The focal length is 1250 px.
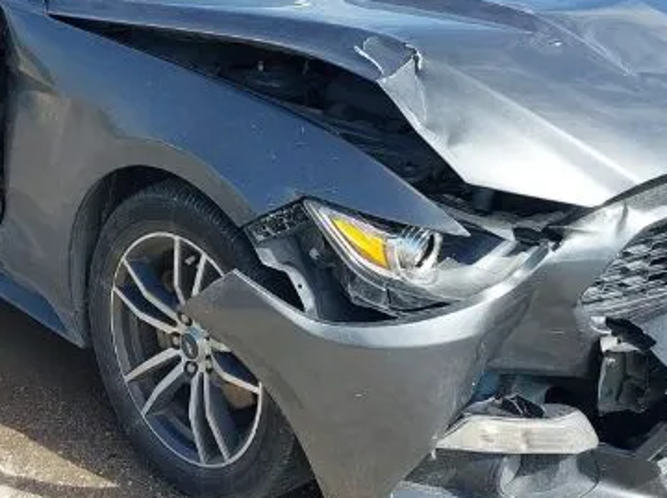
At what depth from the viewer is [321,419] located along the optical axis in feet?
8.41

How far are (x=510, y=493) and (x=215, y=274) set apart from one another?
773mm

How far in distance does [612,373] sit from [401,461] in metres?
0.46

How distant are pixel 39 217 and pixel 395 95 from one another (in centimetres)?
117

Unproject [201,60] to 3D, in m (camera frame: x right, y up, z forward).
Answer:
(-0.31, 0.44, 2.90)

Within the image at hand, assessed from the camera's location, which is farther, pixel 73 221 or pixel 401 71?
pixel 73 221

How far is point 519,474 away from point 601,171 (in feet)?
2.08

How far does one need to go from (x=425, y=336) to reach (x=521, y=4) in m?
1.05

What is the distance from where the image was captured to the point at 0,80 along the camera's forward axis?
3.26m

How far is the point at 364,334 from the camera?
8.06 feet

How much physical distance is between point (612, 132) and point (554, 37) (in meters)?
0.37

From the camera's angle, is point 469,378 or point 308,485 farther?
point 308,485

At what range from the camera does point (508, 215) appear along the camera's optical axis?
2585 mm

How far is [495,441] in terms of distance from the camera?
8.25ft

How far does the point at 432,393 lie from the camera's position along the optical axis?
2473mm

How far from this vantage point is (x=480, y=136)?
2534mm

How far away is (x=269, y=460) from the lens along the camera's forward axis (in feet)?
9.09

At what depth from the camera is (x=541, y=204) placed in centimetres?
256

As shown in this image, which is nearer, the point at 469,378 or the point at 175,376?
the point at 469,378

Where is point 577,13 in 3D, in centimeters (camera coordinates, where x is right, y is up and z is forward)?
(59, 58, 305)

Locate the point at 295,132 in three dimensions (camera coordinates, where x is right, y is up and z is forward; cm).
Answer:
(-8, 24, 261)
